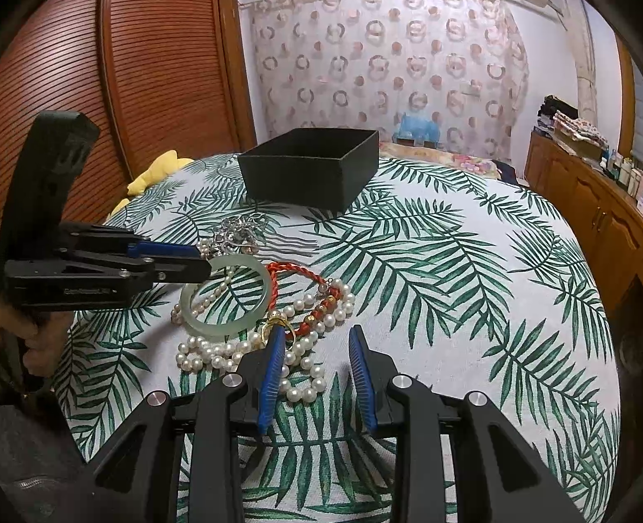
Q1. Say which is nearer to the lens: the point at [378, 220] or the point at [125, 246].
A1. the point at [125, 246]

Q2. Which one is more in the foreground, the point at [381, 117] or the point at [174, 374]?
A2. the point at [174, 374]

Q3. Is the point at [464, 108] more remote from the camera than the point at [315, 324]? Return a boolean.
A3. true

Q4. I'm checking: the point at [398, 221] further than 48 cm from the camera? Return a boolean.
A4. false

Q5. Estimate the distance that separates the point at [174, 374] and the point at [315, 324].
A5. 9.8 cm

